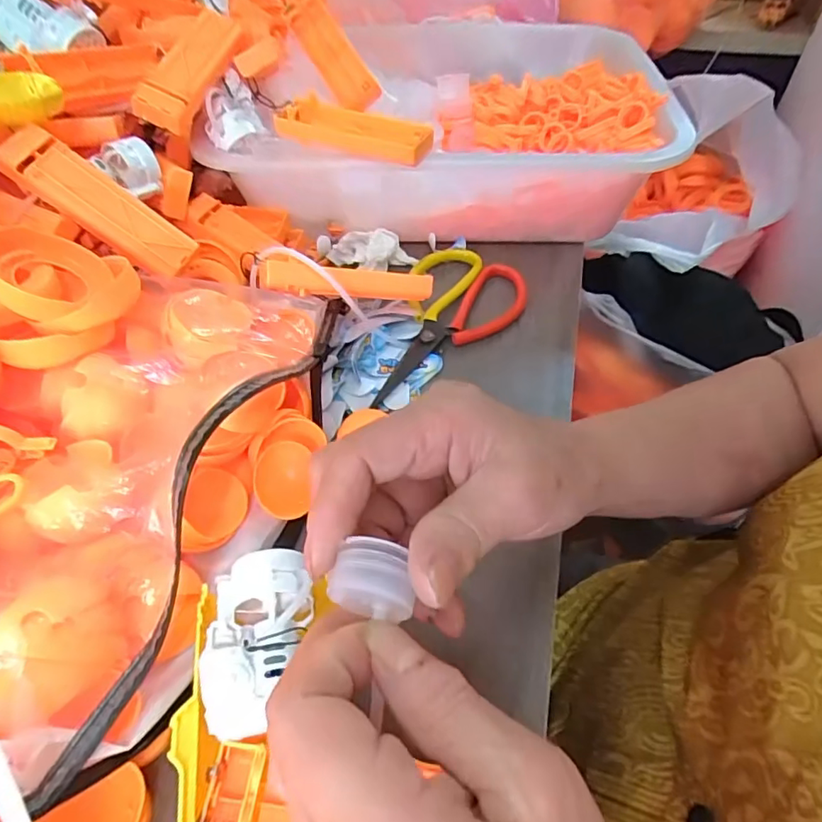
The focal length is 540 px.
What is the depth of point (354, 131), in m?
0.360
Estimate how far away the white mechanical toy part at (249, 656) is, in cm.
22.4
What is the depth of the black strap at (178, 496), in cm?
26.3
